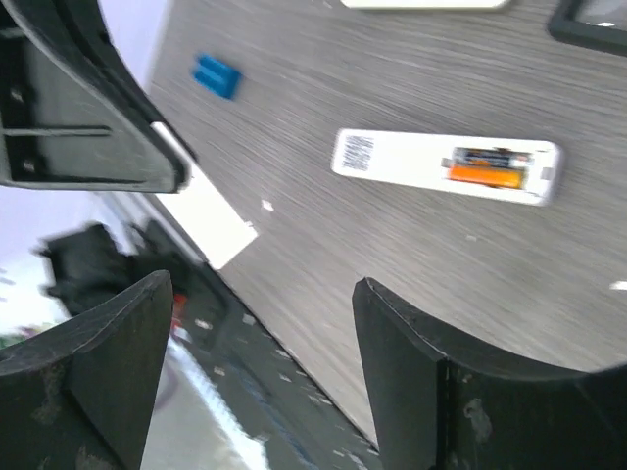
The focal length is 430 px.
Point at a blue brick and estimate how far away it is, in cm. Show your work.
Location: (217, 75)
Edges: (209, 89), (223, 61)
Apparent size = √((223 - 209)² + (89 - 61)²) = 31 px
Actual size ≈ 3.3 cm
Depth = focal length · actual size / apparent size = 430 · 3.3 / 31 = 45.8 cm
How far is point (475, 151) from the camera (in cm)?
25.9
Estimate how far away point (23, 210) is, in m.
0.68
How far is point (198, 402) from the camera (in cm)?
48.8
